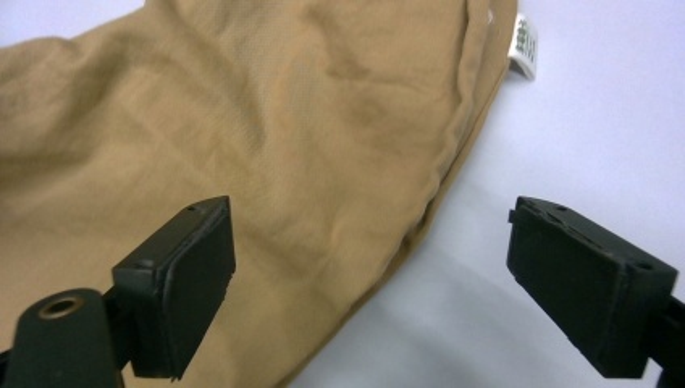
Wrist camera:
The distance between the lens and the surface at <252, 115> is 15.1 centimetres.
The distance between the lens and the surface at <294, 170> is 13.8 centimetres.
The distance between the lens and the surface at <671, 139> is 13.5 centimetres.
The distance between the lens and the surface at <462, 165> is 13.6 centimetres.
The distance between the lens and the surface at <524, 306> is 11.5 centimetres.
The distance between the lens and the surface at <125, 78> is 16.4 centimetres.
